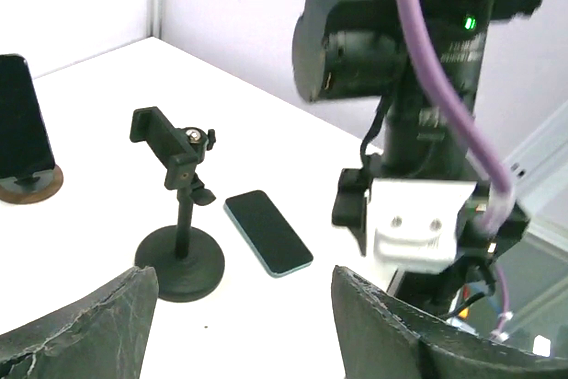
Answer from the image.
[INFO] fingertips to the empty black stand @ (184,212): 28 centimeters
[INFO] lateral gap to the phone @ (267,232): 3 centimeters right
